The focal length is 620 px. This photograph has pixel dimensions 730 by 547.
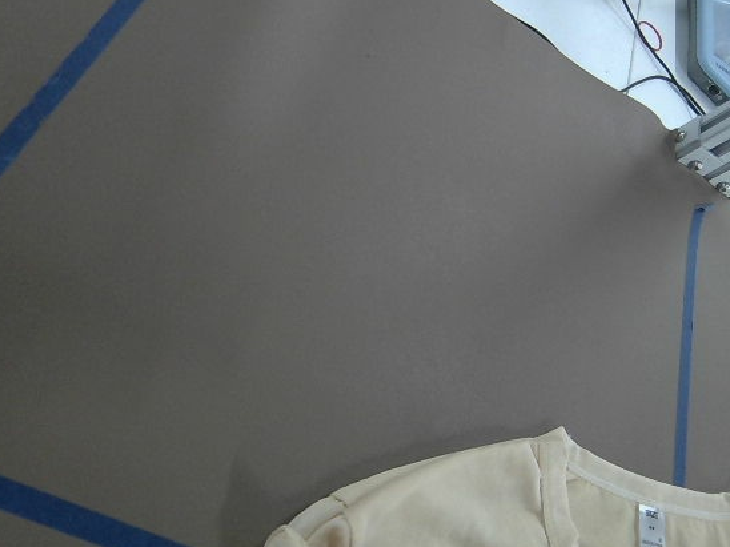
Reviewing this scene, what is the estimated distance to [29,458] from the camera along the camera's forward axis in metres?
0.229

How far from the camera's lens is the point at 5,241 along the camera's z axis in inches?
9.87

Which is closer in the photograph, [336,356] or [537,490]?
[336,356]

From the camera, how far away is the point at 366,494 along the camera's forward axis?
27.7cm

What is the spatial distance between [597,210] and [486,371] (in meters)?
0.158

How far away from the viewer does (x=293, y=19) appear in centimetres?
35.5

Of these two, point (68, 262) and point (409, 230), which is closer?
point (68, 262)

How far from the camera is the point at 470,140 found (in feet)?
1.265

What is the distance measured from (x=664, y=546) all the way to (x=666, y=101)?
53.0 cm

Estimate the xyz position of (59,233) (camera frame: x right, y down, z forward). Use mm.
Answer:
(-126, -17, 261)

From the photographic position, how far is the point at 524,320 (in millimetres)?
354

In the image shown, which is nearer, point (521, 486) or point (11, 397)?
point (11, 397)

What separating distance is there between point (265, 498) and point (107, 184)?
0.498ft

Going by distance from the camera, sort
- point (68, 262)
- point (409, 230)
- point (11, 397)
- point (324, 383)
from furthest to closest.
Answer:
point (409, 230)
point (324, 383)
point (68, 262)
point (11, 397)

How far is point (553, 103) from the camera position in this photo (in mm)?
435

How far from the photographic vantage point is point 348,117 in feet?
1.142

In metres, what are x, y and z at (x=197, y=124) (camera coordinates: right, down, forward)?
(-0.082, -0.073, 0.306)

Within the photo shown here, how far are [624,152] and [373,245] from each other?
0.779 feet

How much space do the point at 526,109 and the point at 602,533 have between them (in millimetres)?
268

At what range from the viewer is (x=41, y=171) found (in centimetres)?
26.6

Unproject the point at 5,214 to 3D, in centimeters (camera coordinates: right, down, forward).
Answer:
(-14.4, -2.4, 25.4)

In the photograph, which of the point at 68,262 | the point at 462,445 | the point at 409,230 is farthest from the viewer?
the point at 409,230

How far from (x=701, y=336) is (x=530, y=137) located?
18.1cm
